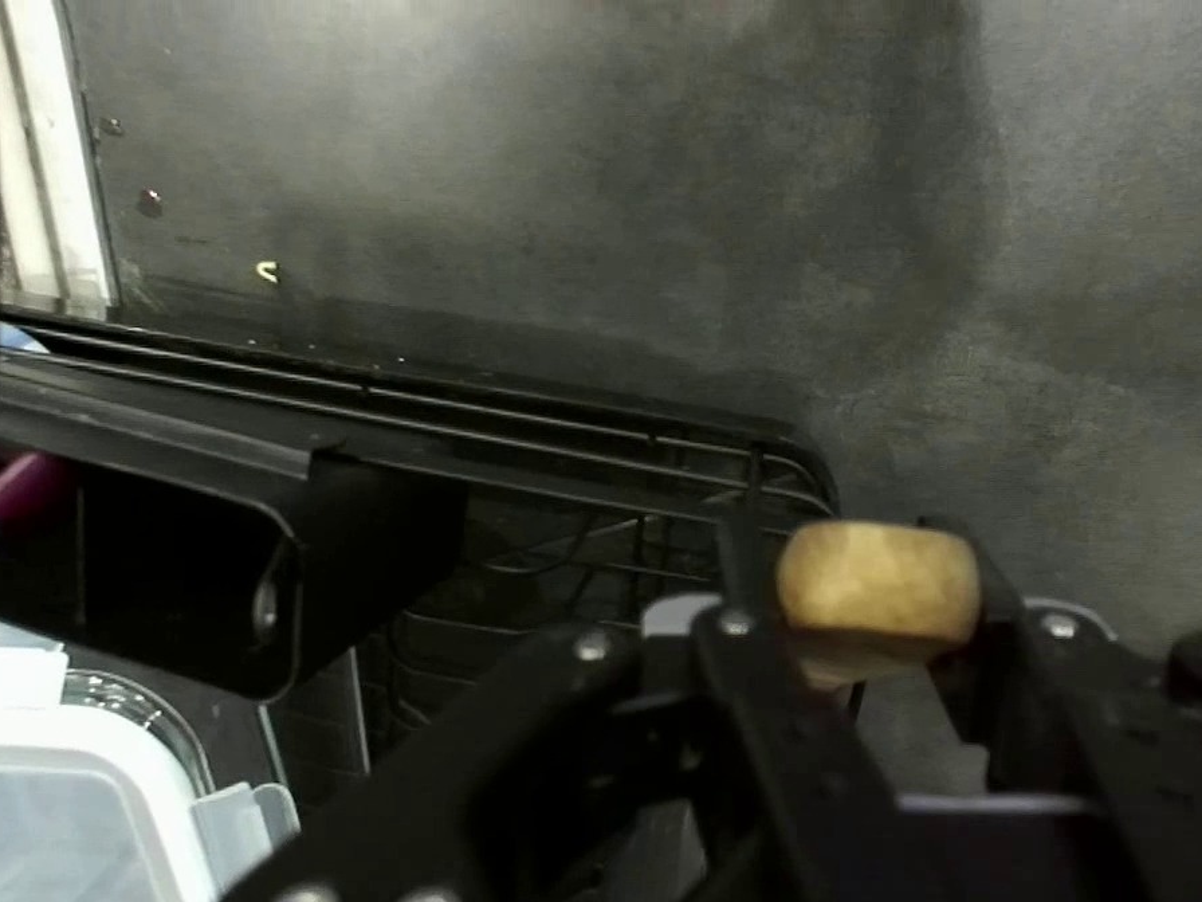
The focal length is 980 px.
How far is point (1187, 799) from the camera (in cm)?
8.8
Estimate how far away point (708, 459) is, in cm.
34.8
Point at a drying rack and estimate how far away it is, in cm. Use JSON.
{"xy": [562, 426], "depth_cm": 34.8}
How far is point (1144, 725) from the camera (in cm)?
10.0
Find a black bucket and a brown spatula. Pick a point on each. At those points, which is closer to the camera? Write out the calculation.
Black bucket: pixel (199, 565), depth ≈ 28.1 cm
Brown spatula: pixel (880, 583), depth ≈ 13.2 cm
Compare the depths: 13.2 < 28.1
Answer: brown spatula
